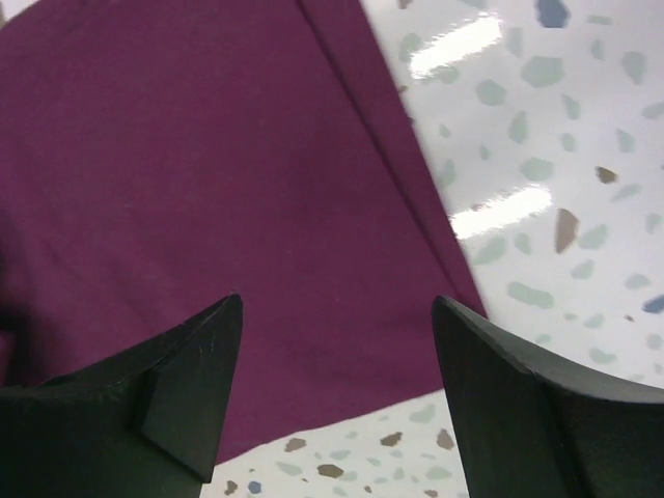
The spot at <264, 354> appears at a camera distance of 29.0 cm.
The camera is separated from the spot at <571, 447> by 6.1 cm.
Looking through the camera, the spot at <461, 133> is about 22.2 cm away.
